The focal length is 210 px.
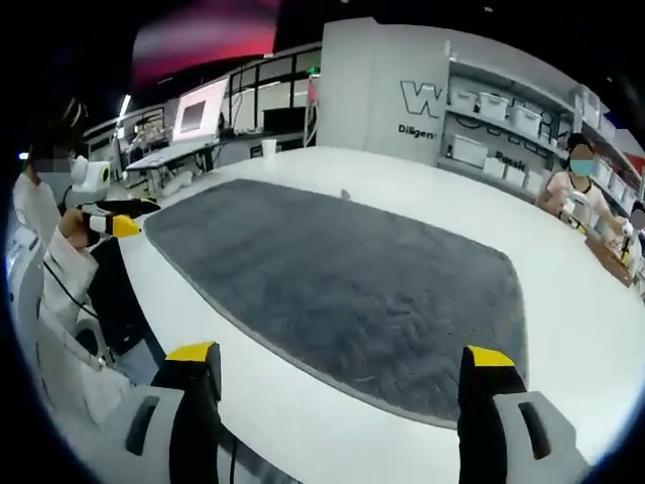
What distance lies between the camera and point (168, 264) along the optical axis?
24.9cm

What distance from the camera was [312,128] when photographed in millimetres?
2573

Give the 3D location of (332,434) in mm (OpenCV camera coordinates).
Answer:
(-1, 130, 110)

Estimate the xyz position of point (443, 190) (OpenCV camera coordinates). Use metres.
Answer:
(0.363, -0.200, 0.614)

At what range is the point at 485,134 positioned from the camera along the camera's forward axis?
177.9 cm

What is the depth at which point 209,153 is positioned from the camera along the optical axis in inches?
28.12

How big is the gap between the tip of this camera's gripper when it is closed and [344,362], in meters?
0.049

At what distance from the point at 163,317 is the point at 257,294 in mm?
120

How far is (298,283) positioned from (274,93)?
4.567m

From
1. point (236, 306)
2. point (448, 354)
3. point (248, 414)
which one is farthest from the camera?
point (236, 306)

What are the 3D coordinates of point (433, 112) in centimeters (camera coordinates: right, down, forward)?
(123.1, -169.4, 199.5)

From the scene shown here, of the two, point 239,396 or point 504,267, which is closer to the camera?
point 239,396

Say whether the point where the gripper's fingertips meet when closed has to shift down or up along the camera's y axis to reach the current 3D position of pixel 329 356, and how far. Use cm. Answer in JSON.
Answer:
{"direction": "down", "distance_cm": 3.3}

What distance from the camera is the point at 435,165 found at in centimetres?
230.7

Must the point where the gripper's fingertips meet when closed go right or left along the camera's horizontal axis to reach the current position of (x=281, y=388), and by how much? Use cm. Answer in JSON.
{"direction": "left", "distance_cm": 5.2}

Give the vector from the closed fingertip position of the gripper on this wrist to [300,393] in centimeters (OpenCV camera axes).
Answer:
(-3.6, 5.4, 0.9)

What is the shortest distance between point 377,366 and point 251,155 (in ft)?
8.320

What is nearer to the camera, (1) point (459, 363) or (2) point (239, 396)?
(2) point (239, 396)

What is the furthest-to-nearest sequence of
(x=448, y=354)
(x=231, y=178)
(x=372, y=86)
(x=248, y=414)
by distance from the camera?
(x=372, y=86), (x=231, y=178), (x=448, y=354), (x=248, y=414)

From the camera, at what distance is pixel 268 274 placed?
0.804 feet

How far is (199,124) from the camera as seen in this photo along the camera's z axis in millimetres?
564

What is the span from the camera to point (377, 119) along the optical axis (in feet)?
7.815

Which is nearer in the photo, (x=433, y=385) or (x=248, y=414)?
(x=248, y=414)

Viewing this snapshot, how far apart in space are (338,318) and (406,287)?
0.092 m

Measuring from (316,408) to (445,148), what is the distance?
2.767m

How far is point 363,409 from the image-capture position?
12.7 cm

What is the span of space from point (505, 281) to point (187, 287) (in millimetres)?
442
